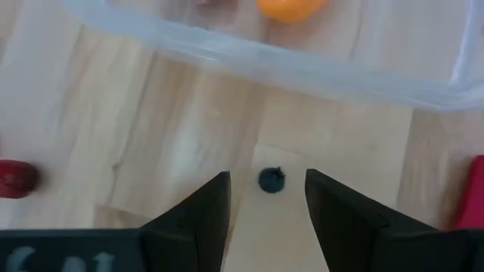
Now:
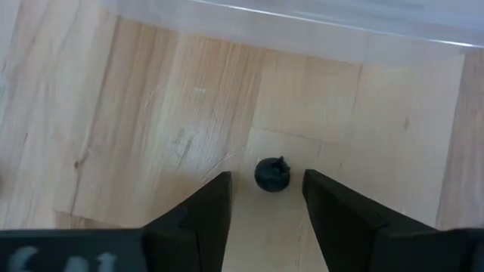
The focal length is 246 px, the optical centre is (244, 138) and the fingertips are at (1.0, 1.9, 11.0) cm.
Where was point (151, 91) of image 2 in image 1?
[178, 111]
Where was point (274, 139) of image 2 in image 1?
[273, 153]
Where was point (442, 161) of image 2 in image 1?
[397, 175]
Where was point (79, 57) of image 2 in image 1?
[121, 82]
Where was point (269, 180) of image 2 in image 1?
[269, 184]
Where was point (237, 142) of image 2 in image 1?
[245, 154]
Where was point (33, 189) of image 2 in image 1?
[77, 186]
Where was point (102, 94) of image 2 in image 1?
[138, 111]
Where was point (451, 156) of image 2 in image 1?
[404, 172]
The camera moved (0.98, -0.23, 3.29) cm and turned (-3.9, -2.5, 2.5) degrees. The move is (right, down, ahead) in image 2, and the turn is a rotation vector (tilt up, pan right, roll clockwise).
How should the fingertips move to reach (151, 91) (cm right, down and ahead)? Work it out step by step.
In image 1: (178, 111)
Lens distortion: small
Without the rotation = (178, 111) rotated by (3.9, 2.5, -2.5) degrees = (187, 97)
Parallax in x = 187 - 151 = 36 px
Pixels from centre = 187 - 244 = -57 px
Depth = (focal length · move right - pixels from centre · move ahead) / parallax = (246 · 0.98 - (-57) · 3.29) / 36 = (241.08 - (-187.53)) / 36 = 428.61 / 36 = 11.9 cm
Right of the camera = (x - centre x) · depth / focal length = (151 - 244) · 11.9 / 246 = -4.5 cm
Down from the camera = (y - centre y) · depth / focal length = (91 - 138) · 11.9 / 246 = -2.3 cm
From the fingertips = (right, down, depth) - fingertips = (-4.5, -2.3, 11.9) - (1.0, 1.9, 11.0) = (-5.5, -4.2, 0.9) cm
Would closing now pinch that exact spot? no
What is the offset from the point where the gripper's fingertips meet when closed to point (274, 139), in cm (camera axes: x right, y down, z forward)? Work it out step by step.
In image 1: (273, 153)
Lens distortion: small
Without the rotation = (273, 153) rotated by (3.9, 2.5, -2.5) degrees = (284, 135)
Parallax in x = 284 - 274 = 10 px
Pixels from centre = 284 - 244 = 40 px
Depth = (focal length · move right - pixels from centre · move ahead) / parallax = (246 · 0.98 - 40 · 3.29) / 10 = (241.08 - 131.6) / 10 = 109.48 / 10 = 10.9 cm
Right of the camera = (x - centre x) · depth / focal length = (274 - 244) · 10.9 / 246 = 1.3 cm
Down from the camera = (y - centre y) · depth / focal length = (139 - 138) · 10.9 / 246 = 0.0 cm
From the fingertips = (right, down, depth) - fingertips = (1.3, 0.0, 10.9) - (1.0, 1.9, 11.0) = (0.3, -1.9, -0.1) cm
Would closing now pinch that exact spot? maybe
